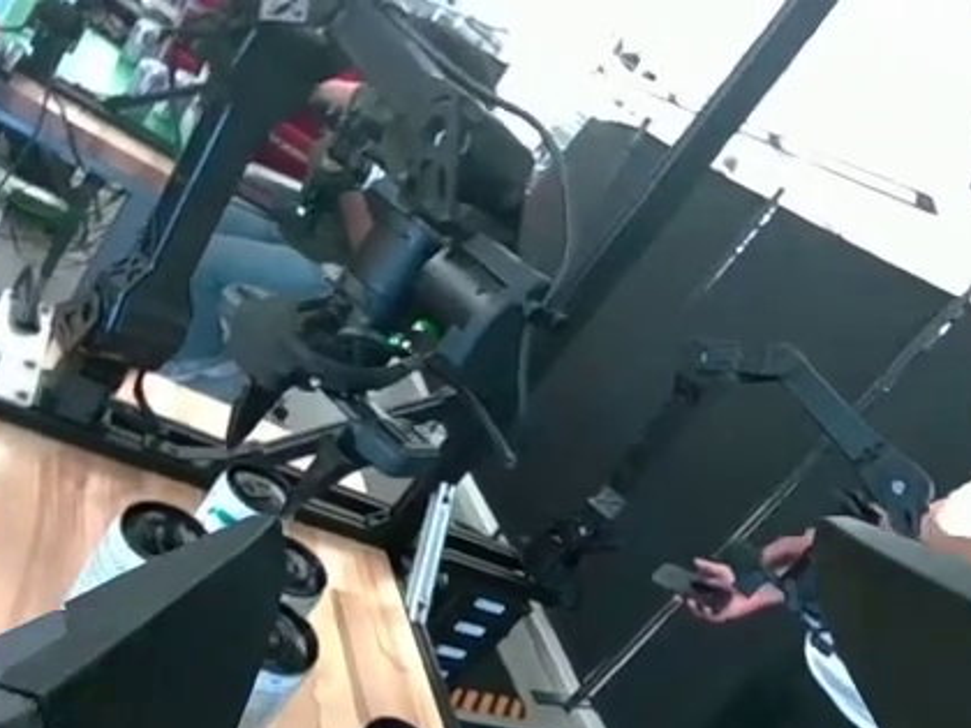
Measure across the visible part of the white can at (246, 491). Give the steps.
Actual size ≈ 5.5 cm
Opposite edges: (199, 505), (279, 483)
Size in the image = √((279 − 199)² + (505 − 483)²) = 83 px
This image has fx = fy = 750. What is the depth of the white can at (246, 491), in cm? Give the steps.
Depth = focal length × actual size / size in the image = 750 × 5.5 / 83 = 49.7 cm
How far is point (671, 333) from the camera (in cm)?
278.3
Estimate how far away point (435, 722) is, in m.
0.68
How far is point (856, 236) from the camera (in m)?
2.44
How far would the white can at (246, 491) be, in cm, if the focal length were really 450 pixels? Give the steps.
Depth = focal length × actual size / size in the image = 450 × 5.5 / 83 = 29.8 cm
